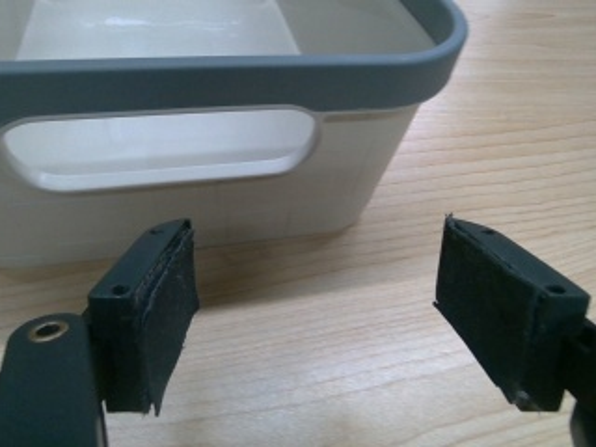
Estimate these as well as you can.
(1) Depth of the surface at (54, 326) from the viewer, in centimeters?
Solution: Around 6.5 centimeters.
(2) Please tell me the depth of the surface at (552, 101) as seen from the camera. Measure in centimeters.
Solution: Around 29.0 centimeters.
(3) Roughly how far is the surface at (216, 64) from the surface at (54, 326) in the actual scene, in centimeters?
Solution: Around 7.1 centimeters.
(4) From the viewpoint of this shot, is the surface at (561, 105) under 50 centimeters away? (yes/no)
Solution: Yes.
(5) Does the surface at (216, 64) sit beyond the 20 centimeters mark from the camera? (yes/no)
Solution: No.
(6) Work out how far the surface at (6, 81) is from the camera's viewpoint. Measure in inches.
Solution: Around 3.6 inches.
